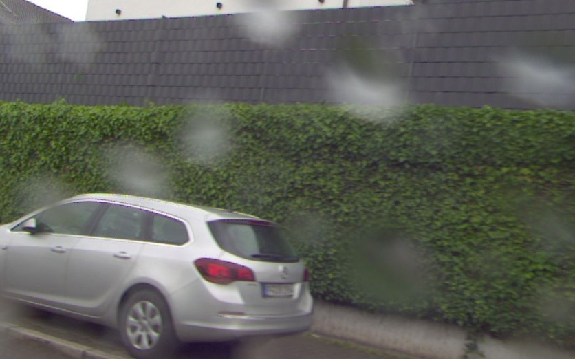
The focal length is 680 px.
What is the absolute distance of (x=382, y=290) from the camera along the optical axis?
868 cm

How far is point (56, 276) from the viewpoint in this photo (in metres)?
7.16

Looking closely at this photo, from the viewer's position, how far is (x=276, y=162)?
9.78 m

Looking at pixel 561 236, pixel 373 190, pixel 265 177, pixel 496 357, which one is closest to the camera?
pixel 561 236

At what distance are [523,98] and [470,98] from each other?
700 millimetres

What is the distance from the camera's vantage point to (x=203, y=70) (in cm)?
1174

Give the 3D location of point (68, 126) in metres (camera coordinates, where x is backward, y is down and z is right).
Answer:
(-12.35, -0.89, -3.88)

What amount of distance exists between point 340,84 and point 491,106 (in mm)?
2521

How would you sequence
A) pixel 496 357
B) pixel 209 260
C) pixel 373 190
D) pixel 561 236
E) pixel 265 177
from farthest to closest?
1. pixel 265 177
2. pixel 373 190
3. pixel 496 357
4. pixel 561 236
5. pixel 209 260

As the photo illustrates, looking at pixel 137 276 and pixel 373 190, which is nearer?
pixel 137 276

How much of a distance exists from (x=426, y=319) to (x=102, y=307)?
13.5 feet

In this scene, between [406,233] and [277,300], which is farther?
[406,233]

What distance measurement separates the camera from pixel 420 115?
8.69m

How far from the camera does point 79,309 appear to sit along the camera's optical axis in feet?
22.5

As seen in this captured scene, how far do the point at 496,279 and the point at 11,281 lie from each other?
18.1ft

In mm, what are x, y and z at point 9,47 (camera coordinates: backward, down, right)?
(-14941, -2686, -5880)

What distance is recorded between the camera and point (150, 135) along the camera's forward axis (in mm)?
11269

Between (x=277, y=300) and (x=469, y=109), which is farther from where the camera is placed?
(x=469, y=109)

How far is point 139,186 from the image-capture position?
11196 mm

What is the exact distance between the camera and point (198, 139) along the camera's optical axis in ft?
34.9

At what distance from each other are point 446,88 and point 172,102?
5.02 m

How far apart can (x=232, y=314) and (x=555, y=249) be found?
387cm

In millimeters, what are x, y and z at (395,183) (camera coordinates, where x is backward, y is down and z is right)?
(-8729, 52, 1398)
